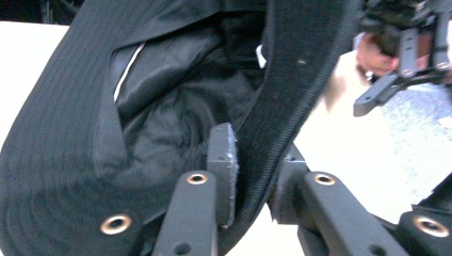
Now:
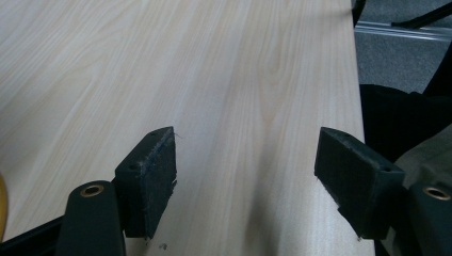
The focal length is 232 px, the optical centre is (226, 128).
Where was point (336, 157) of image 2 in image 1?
on the gripper
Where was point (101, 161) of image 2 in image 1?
out of view
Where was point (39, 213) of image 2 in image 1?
out of view
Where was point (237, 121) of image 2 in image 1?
out of view
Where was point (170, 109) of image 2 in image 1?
out of view
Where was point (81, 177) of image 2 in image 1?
out of view
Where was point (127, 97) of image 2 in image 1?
out of view
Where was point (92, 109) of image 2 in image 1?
out of view
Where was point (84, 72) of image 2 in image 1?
out of view
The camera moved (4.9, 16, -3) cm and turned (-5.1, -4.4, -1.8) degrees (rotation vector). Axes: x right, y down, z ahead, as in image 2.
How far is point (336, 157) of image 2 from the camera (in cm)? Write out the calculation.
Same point in image 1: it moves with the camera, so can't triangulate
Depth by eye ≈ 8.8 cm
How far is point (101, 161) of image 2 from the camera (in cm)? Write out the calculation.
Same point in image 1: out of view, so can't triangulate
Depth by eye ≈ 16.7 cm
